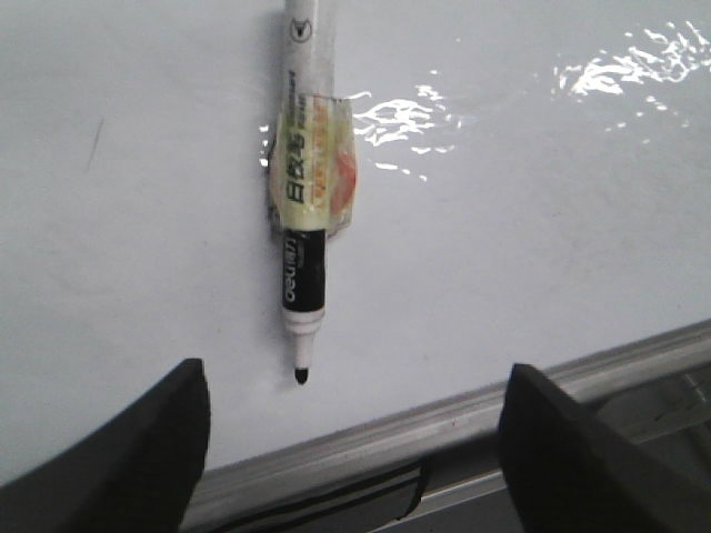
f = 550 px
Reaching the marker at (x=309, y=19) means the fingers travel one centimetre left, eight centimetres up and seven centimetres forward.
